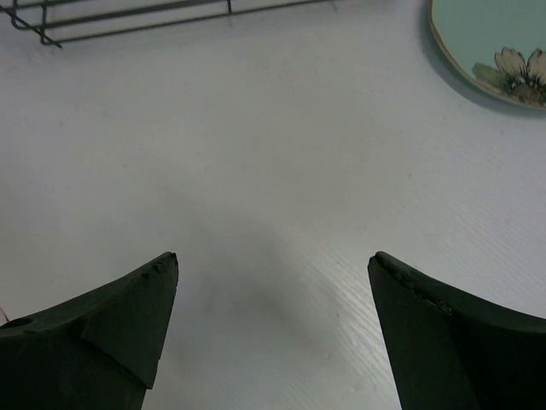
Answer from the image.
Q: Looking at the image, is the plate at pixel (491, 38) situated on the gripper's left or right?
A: I'm going with right.
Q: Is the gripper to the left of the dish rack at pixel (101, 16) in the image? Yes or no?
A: No.
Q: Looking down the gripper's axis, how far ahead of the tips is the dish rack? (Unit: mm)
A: Approximately 280 mm.
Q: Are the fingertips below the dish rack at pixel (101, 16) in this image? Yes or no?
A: Yes.
